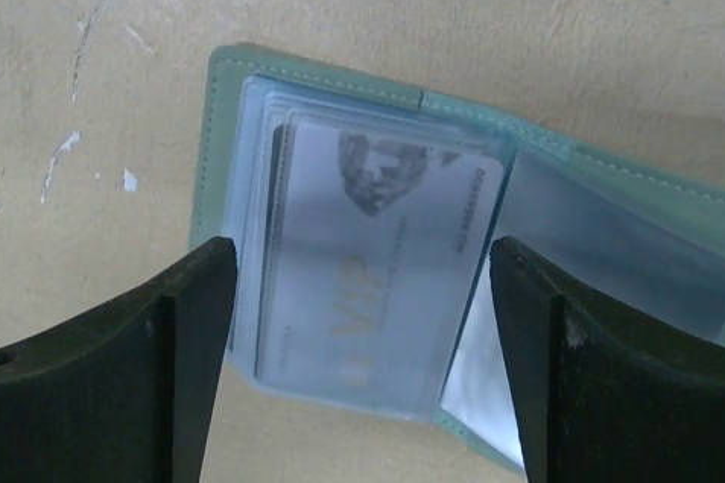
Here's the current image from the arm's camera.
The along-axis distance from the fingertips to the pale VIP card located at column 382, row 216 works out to 1.3 centimeters.
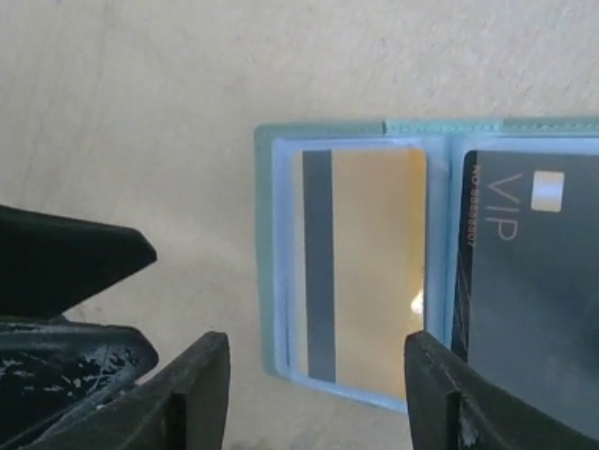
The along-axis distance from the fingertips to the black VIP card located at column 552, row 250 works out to 3.4 centimeters.
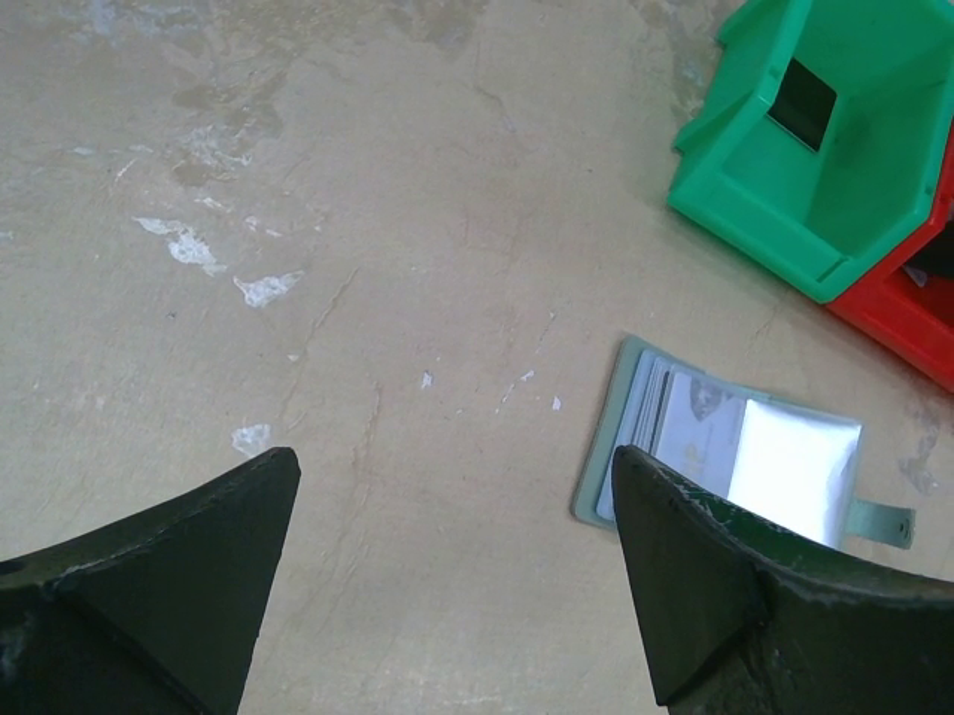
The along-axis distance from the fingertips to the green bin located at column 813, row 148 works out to 28.7 centimeters.
